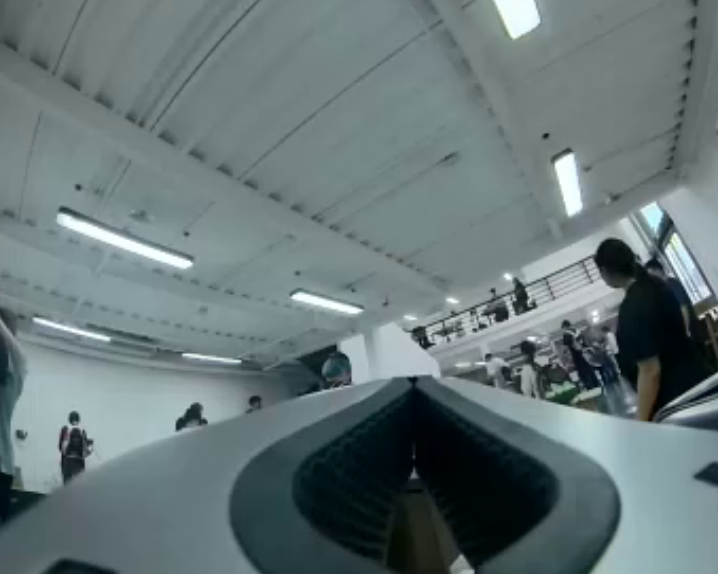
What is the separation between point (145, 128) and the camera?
5.876ft

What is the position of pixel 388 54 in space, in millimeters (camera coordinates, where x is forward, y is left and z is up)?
(1543, -139, 1341)

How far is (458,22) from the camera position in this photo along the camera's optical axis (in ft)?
4.134

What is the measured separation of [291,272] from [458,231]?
2035mm

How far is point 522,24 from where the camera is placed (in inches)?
42.27

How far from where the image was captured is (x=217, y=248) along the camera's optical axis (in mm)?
3194

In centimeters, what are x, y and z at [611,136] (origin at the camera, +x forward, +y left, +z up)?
(231.2, -245.2, 139.5)

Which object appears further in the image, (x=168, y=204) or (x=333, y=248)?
(x=333, y=248)

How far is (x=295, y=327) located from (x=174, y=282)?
2303 millimetres

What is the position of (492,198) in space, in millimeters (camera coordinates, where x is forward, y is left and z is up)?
(3033, -1376, 898)

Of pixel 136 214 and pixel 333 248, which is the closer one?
pixel 136 214

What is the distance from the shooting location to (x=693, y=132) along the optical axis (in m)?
2.046

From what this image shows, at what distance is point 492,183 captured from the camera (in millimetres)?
2805

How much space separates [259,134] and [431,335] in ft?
15.274

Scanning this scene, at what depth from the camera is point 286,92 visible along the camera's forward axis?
67.98 inches

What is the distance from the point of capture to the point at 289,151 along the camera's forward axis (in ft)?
7.140

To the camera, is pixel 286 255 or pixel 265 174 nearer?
pixel 265 174

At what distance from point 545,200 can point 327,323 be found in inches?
153.03

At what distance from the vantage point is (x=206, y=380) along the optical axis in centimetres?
574.4

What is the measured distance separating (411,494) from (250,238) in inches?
99.96

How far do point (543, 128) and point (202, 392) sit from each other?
21.028 feet
